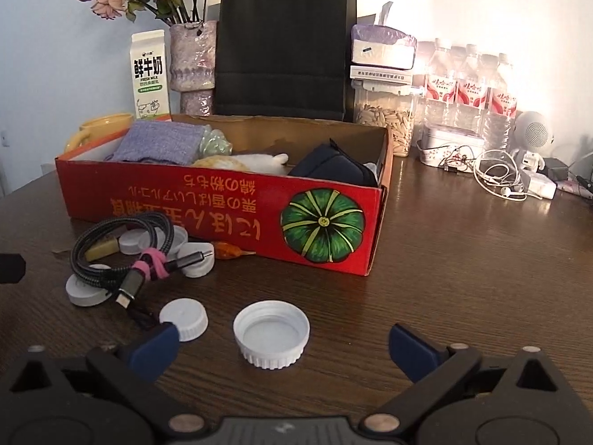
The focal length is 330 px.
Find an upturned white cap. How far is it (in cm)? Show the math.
Pixel: (271, 340)
Endpoints: (235, 341), (310, 328)
Span in the image = √((310 - 235)² + (341 - 328)²) = 76 px
Real span ≈ 4.2 cm
Distance from the camera = focal length · real span / span in the image = 330 · 4.2 / 76 = 18.2 cm
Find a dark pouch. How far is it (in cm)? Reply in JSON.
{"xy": [329, 168], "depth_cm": 28.5}
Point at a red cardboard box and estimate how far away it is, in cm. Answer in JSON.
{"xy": [218, 211], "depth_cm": 25.3}
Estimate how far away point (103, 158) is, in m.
0.353
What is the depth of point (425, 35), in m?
0.504
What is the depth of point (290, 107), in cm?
56.8
